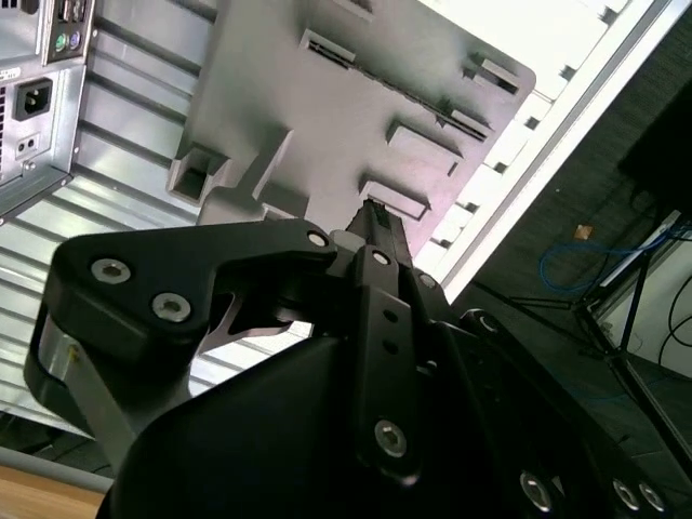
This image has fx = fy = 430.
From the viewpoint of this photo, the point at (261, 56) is 0.30 meters away.
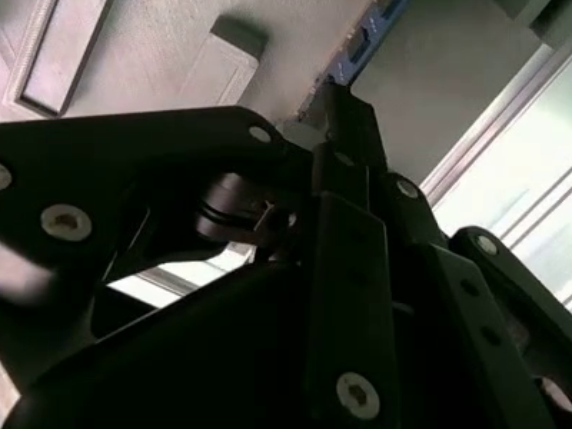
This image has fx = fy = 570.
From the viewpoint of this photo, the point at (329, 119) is 0.15 meters away.
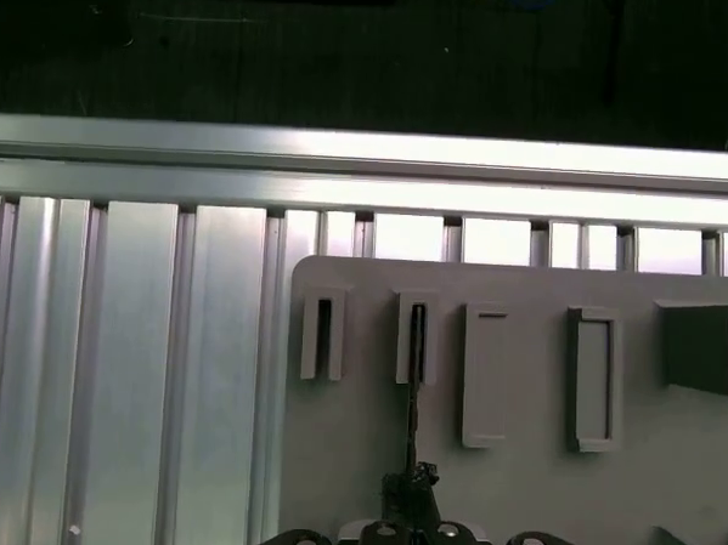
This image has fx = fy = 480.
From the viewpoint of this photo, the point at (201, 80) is 1.04 meters away.
